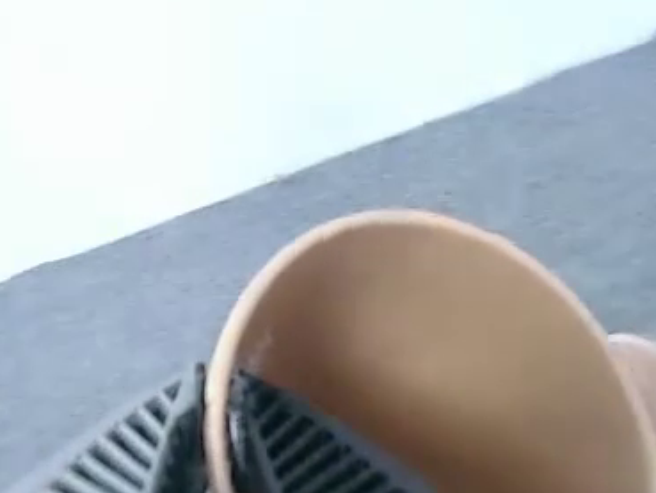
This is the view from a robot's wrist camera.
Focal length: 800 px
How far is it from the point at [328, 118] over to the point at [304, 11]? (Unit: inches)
About 3.6 in apart.
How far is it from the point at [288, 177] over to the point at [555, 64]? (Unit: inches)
About 8.9 in apart.
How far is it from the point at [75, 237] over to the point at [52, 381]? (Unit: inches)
About 6.1 in apart.
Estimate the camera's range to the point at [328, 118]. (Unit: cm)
It's roughly 62.1 cm from the lens.
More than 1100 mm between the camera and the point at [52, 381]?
no
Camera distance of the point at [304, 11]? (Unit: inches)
Approximately 21.9 in.
